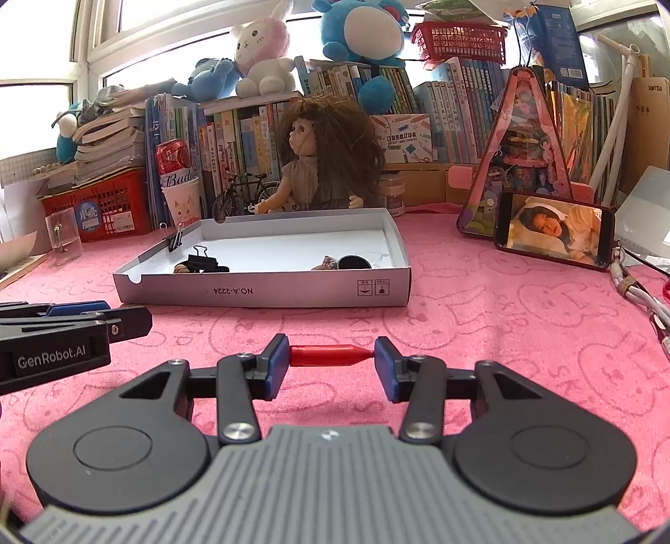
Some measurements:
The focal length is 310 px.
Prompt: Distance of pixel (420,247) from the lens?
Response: roughly 15.6 in

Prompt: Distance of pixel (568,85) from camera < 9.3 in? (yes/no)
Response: no

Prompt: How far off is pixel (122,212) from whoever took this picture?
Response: roughly 23.4 in

